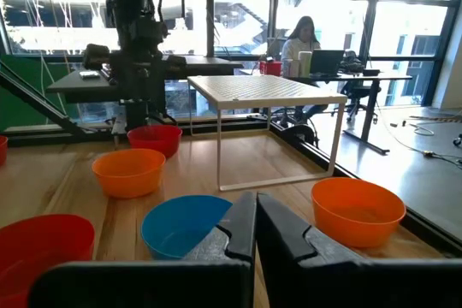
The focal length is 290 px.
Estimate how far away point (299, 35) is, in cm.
286.2
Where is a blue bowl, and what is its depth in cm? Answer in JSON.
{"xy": [180, 221], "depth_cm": 37.3}
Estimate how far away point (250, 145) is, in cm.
69.3
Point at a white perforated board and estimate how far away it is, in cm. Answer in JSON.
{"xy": [222, 95], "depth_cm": 46.2}
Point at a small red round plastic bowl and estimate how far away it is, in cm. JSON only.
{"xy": [0, 265], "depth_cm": 30.0}
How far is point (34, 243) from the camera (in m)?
0.323
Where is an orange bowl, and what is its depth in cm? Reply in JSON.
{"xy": [359, 210], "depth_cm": 41.7}
